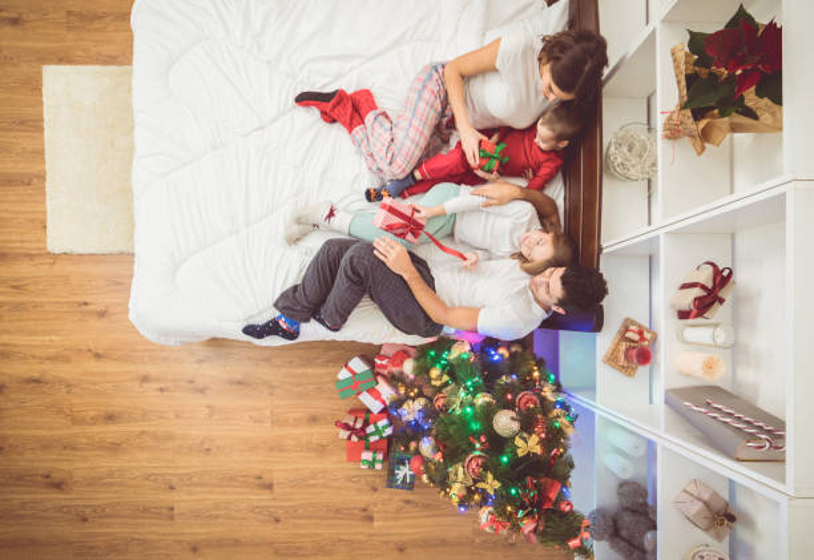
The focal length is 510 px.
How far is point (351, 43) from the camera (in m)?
2.141
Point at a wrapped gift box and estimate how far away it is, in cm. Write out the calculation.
Location: (702, 291)
Edge pixels: (678, 314), (729, 268)
Apparent size = √((729 − 678)² + (314 − 268)²) = 69 px
Real size ≈ 21.7 cm
Depth = focal length × real size ÷ apparent size = 510 × 21.7 ÷ 69 = 160.4 cm
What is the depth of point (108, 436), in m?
2.604
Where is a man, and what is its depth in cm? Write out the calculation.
Location: (430, 290)
Edge pixels: (244, 327), (605, 287)
Apparent size = √((605 − 244)² + (327 − 287)²) = 363 px
Real size ≈ 142.9 cm
Depth = focal length × real size ÷ apparent size = 510 × 142.9 ÷ 363 = 200.8 cm
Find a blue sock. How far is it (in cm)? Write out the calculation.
Location: (274, 329)
Edge pixels: (242, 330), (298, 327)
Apparent size = √((298 − 242)² + (330 − 327)²) = 56 px
Real size ≈ 22.8 cm
Depth = focal length × real size ÷ apparent size = 510 × 22.8 ÷ 56 = 207.6 cm
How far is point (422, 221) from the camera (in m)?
2.006
